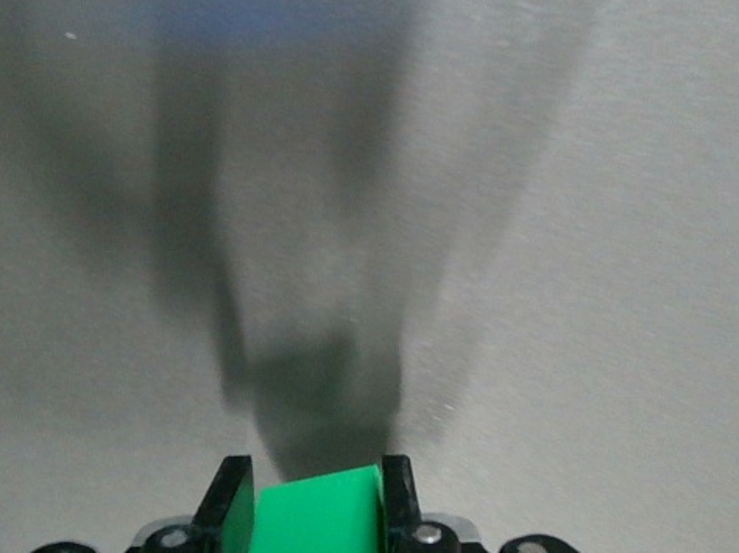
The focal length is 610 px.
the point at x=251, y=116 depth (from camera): 13.0 cm
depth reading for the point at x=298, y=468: 17.6 cm
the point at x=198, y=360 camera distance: 15.8 cm
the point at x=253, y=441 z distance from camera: 17.1 cm
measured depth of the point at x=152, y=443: 17.1 cm
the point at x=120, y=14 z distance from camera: 12.0 cm
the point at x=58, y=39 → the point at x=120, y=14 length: 1.4 cm
